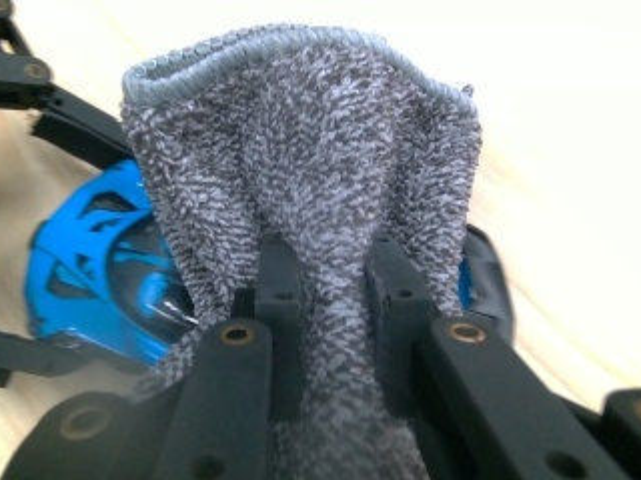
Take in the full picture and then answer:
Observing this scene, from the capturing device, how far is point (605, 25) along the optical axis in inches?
8.75

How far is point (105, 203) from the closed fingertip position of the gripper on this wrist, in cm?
8.2

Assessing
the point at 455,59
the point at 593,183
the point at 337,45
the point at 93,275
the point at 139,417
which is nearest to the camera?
the point at 139,417

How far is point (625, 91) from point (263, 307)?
0.705 feet

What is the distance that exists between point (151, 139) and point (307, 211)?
36mm

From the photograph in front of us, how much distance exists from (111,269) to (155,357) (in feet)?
0.103

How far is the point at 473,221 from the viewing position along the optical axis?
174mm

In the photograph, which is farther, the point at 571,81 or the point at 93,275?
the point at 571,81

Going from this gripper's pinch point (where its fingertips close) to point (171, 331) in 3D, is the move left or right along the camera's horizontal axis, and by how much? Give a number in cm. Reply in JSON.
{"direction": "left", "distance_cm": 4.4}

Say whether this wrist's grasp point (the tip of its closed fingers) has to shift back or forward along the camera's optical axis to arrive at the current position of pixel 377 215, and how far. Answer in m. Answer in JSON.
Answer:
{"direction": "back", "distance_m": 0.018}

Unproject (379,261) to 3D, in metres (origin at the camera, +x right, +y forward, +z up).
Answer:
(0.011, 0.087, -0.004)

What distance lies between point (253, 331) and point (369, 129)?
48 millimetres

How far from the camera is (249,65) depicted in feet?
0.290

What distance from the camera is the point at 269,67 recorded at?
89mm

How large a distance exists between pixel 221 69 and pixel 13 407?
0.128 m

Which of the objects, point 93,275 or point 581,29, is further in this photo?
point 581,29

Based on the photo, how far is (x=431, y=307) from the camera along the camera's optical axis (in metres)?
0.076

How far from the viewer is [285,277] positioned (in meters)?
0.080

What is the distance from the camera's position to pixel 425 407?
7.1cm

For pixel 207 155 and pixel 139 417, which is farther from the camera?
pixel 207 155

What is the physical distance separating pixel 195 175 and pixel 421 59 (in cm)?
15.2

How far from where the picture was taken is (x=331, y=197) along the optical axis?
0.090m

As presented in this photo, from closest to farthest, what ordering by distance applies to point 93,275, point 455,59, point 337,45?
1. point 337,45
2. point 93,275
3. point 455,59

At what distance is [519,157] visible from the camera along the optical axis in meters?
0.188

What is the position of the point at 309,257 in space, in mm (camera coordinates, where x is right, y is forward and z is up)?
(-2, 90, -4)

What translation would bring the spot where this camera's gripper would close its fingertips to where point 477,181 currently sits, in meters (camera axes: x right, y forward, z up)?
(0.063, 0.069, 0.030)

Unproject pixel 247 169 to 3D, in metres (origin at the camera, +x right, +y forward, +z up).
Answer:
(-0.016, 0.093, 0.015)
